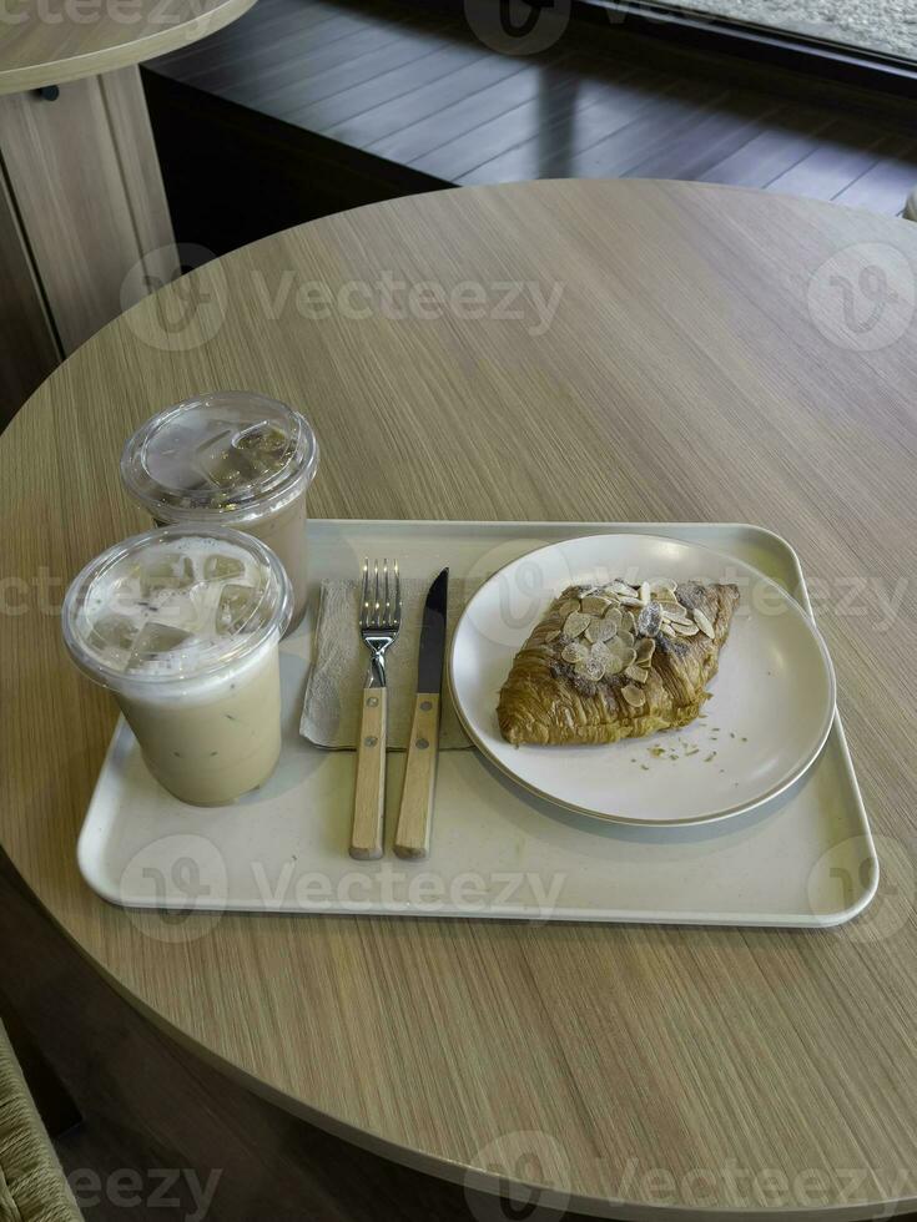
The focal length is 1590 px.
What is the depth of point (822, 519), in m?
0.952
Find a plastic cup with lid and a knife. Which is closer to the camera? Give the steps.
Plastic cup with lid: pixel (187, 654), depth: about 71.4 cm
Knife: pixel (424, 728), depth: about 80.8 cm
Depths: 71.4 < 80.8
Closer: plastic cup with lid
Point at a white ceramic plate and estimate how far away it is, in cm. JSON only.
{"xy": [737, 711], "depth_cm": 82.0}
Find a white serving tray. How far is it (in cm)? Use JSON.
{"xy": [477, 799], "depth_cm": 79.4}
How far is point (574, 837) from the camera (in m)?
0.778
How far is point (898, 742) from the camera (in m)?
0.826
